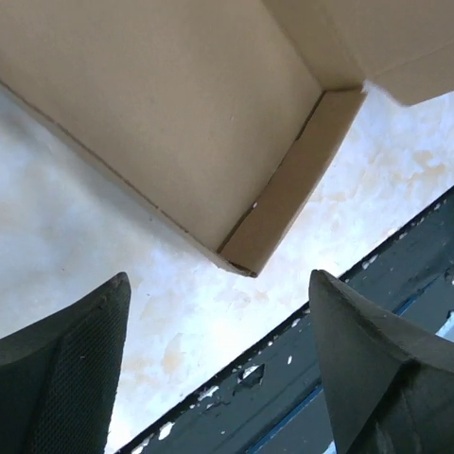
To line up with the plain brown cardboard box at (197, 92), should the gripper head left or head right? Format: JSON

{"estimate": "left"}

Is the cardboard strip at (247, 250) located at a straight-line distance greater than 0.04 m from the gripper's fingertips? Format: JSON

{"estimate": true}

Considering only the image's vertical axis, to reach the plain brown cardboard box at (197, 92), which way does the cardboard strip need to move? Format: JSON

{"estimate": "up"}

